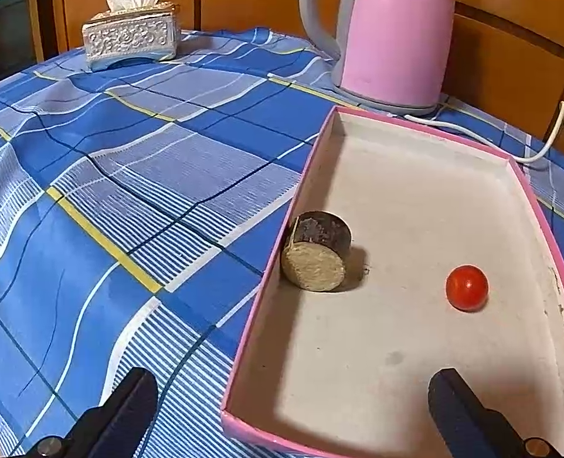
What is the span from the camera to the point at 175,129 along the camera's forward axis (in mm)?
352

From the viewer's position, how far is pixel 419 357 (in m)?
0.169

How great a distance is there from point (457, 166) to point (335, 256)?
0.217 metres

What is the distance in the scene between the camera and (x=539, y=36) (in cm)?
38.3

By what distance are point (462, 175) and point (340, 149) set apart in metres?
0.122

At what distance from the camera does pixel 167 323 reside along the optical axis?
0.178 metres

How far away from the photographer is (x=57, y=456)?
5.8 centimetres

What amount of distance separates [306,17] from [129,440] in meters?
0.427

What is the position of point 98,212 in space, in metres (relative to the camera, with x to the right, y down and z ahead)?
(-0.133, -0.015, 0.239)

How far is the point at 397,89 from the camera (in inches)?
15.37

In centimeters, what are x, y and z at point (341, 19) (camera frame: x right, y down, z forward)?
(6.8, -25.3, 37.6)

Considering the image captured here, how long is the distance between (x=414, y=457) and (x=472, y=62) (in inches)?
22.04

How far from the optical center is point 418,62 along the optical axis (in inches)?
14.55

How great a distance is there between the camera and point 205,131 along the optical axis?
1.140 feet

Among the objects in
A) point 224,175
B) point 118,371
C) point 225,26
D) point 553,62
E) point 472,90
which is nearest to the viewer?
point 118,371

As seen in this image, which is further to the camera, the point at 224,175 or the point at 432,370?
the point at 224,175

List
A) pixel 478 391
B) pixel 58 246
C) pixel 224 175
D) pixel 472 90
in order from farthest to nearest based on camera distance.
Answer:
pixel 472 90 > pixel 224 175 > pixel 58 246 > pixel 478 391

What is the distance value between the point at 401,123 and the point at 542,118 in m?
0.325

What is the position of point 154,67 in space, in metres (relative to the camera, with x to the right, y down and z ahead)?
(-0.211, -0.273, 0.532)

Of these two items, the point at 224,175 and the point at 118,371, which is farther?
the point at 224,175

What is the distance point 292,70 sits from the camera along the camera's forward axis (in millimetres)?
513

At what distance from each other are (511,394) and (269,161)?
252 mm

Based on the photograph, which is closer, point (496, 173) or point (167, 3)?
point (496, 173)
